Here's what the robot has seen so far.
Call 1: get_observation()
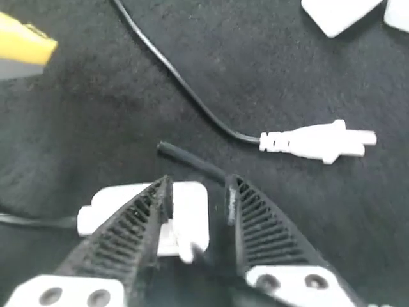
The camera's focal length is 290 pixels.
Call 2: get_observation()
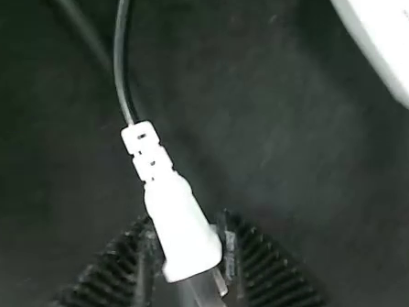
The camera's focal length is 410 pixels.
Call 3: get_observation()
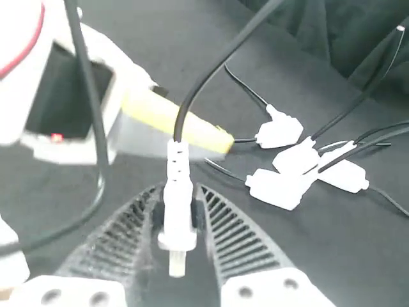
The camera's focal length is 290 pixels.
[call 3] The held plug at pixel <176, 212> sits 118 mm from the camera.
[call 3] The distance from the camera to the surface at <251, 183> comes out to 308 mm.
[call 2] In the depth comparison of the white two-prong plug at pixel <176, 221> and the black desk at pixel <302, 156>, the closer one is the white two-prong plug.
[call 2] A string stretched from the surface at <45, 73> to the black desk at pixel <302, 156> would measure 85 mm.
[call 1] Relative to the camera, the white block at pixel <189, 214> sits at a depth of 125 mm.
